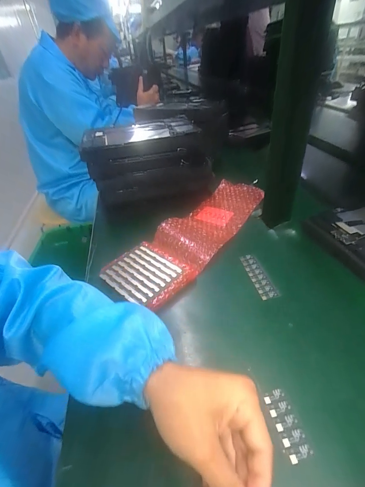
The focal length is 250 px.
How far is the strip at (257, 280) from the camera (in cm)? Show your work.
Edges: (246, 255), (271, 298)
True size ≈ 8.0 cm
Size in pixels = √((271 - 246)² + (298 - 255)²) = 50 px
Depth = focal length × true size / size in pixels = 250 × 8.0 / 50 = 40.0 cm
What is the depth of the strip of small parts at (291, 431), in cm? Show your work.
Edges: (271, 391), (302, 460)
True size ≈ 7.3 cm
Size in pixels = √((302 - 271)² + (460 - 391)²) = 76 px
Depth = focal length × true size / size in pixels = 250 × 7.3 / 76 = 24.0 cm
